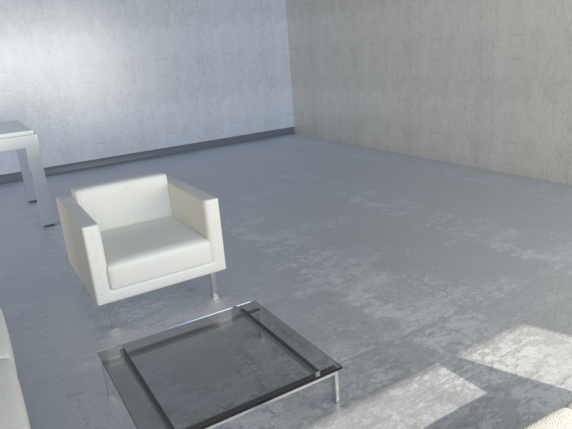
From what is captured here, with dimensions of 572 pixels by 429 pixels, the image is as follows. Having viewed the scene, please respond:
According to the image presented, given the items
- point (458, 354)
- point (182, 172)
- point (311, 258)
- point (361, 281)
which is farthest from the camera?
point (182, 172)

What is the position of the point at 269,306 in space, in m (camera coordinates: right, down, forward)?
(-0.09, 0.52, 3.02)

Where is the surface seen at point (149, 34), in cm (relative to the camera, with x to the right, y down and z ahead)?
(-181, -240, 722)

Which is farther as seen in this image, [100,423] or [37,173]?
[37,173]

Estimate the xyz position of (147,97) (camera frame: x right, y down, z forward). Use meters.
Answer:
(-1.89, -1.59, 7.39)

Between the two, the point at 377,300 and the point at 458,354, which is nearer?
the point at 458,354

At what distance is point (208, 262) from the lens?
3.10 metres

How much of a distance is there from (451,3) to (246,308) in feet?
14.3

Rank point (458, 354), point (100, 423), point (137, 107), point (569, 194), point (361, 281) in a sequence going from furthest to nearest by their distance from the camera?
1. point (137, 107)
2. point (569, 194)
3. point (361, 281)
4. point (458, 354)
5. point (100, 423)

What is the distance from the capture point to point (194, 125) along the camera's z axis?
782 centimetres

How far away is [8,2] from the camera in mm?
6321

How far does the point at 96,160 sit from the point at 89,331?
15.6 ft

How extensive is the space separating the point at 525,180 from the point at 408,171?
46.0 inches

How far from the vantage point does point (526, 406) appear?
207 cm

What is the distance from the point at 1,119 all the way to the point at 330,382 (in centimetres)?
588

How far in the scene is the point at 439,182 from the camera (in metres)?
5.26

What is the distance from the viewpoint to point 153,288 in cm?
297

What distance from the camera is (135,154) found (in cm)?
748

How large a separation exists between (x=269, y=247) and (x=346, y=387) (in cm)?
175

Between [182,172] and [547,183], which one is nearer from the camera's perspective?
[547,183]

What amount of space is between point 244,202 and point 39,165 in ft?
5.96

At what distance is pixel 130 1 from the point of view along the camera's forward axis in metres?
7.01

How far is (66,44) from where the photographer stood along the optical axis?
6727mm
